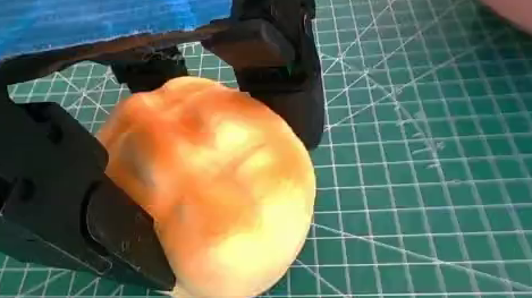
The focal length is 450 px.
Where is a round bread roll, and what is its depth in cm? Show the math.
Pixel: (195, 187)
Opposite edges: (153, 217), (298, 140)
Size in the image = √((298 - 153)² + (217 - 140)²) = 164 px
Real size ≈ 4.7 cm
Distance from the camera = focal length · real size / size in the image = 450 · 4.7 / 164 = 12.9 cm
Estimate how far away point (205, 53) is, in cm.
22.3
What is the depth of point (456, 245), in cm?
14.5
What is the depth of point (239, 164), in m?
0.125
